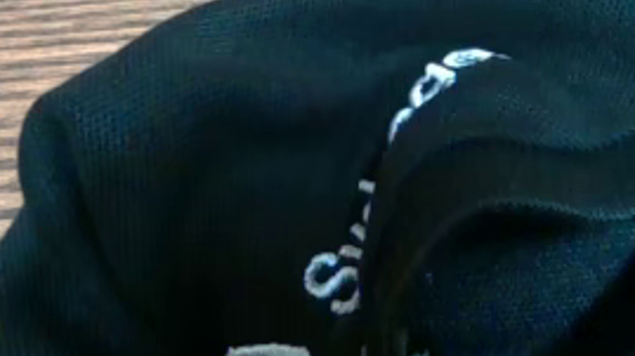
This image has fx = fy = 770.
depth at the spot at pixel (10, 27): 13.2 centimeters
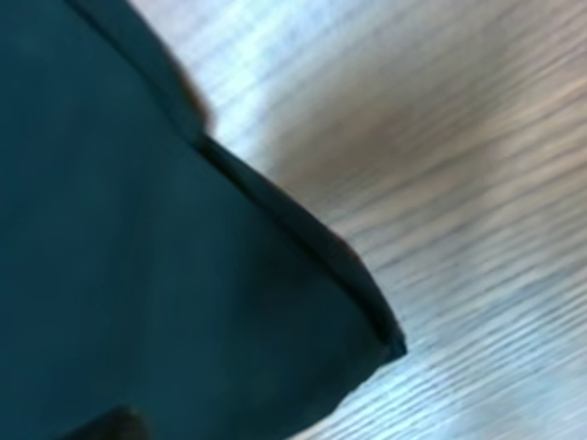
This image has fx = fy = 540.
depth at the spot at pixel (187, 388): 25.2 centimeters
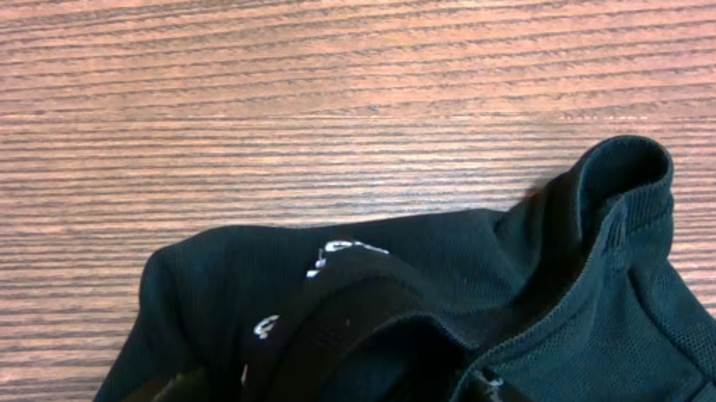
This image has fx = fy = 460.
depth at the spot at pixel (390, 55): 17.1 centimeters
